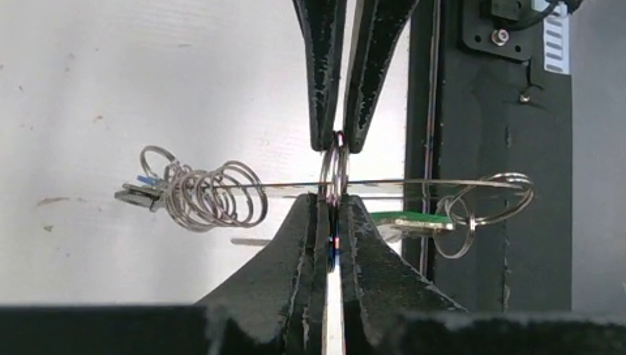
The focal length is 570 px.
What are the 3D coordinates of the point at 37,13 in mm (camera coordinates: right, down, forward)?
(-172, -102, 355)

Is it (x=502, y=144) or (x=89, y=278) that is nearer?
(x=89, y=278)

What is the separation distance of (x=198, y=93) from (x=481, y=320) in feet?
1.191

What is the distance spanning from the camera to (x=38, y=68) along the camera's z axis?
352mm

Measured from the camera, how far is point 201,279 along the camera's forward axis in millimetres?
370

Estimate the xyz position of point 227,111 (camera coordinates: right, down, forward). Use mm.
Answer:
(-57, -45, 386)

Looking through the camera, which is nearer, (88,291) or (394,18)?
(394,18)

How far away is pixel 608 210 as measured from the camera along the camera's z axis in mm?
482

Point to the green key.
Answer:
(408, 218)

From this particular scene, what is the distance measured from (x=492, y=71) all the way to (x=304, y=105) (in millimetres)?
168

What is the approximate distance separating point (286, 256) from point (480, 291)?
0.366 m

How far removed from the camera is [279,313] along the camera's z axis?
0.243 feet

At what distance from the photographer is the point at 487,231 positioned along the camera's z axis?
441 mm

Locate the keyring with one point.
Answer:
[434,184]

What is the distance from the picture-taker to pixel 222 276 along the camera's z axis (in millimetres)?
374

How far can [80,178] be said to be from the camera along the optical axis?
0.353 meters

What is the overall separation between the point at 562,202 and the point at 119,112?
1.157ft

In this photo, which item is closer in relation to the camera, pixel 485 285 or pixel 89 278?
pixel 89 278

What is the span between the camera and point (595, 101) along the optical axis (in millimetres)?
493
